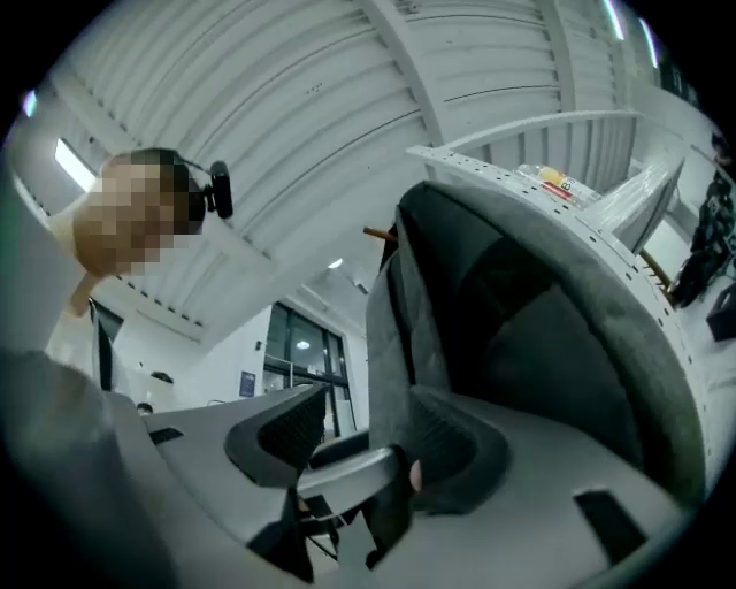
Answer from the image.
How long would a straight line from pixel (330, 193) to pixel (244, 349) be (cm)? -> Roughly 286.1 cm.
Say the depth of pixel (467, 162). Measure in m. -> Roughly 0.281 m.
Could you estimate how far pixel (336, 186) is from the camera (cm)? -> Roughly 121.0 cm.
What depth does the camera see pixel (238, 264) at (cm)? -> Roughly 142.5 cm.
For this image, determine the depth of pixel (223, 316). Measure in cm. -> Roughly 173.8 cm.
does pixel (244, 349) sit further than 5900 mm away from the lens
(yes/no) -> No.
